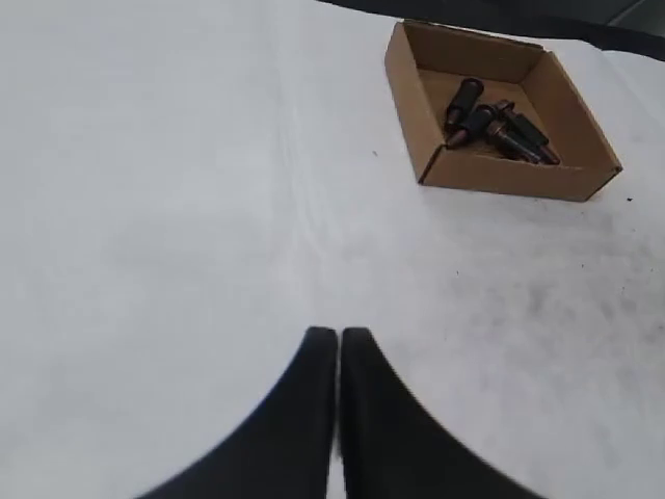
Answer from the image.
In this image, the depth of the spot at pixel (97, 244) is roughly 27.4cm.
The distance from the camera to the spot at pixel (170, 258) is 28.0cm.
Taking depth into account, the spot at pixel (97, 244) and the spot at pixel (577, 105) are 38.5cm apart.
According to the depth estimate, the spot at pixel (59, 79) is 34.2cm from the camera.
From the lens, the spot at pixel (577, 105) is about 43.6cm away.
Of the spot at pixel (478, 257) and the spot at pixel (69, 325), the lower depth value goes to the spot at pixel (69, 325).
